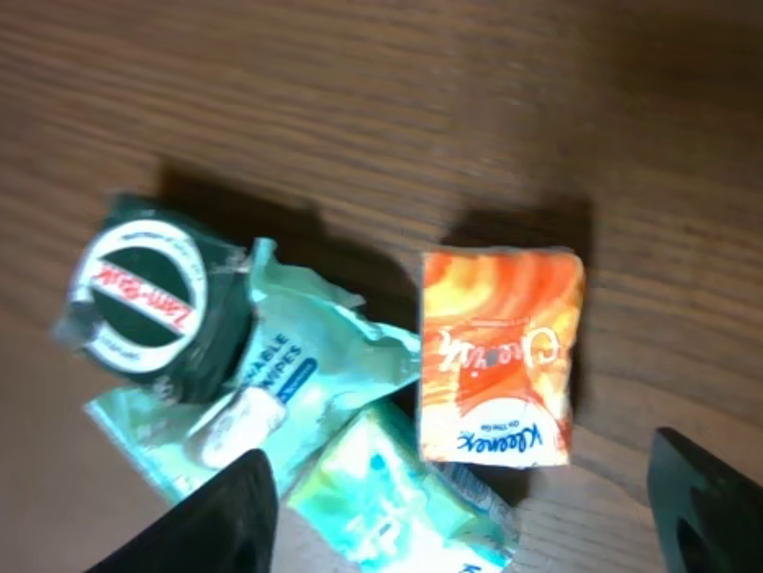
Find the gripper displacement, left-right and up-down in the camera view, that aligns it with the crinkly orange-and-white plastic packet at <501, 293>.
0.7 in right / 0.0 in up
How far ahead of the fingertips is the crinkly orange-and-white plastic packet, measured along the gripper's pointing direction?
About 3.3 in
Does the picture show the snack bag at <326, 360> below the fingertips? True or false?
False
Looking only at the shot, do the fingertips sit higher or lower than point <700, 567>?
Higher
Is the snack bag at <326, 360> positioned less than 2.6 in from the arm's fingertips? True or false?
False
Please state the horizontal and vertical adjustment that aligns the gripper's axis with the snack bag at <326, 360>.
1.6 in left / 0.9 in down
